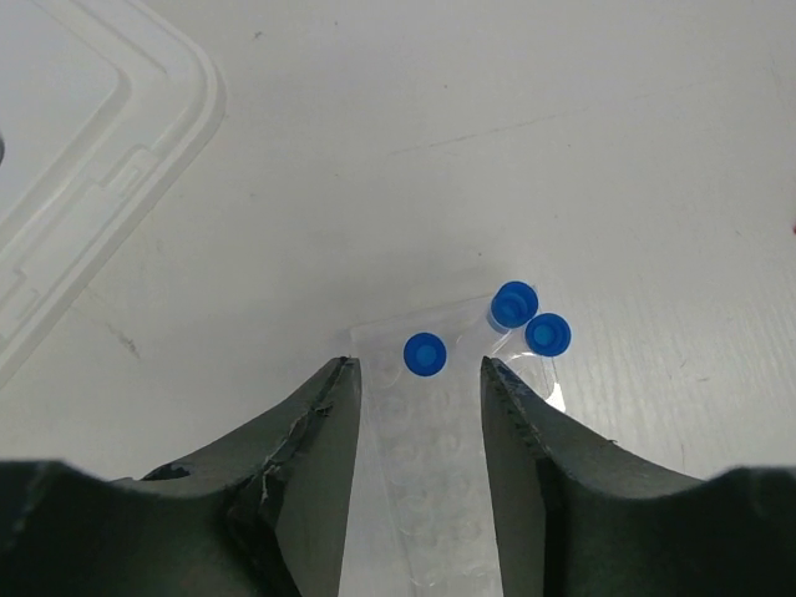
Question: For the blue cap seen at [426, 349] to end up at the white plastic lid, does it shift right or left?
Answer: Left.

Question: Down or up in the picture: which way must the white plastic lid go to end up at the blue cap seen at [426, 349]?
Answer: Down.

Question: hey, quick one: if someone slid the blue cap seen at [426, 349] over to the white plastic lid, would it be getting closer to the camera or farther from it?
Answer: Farther.

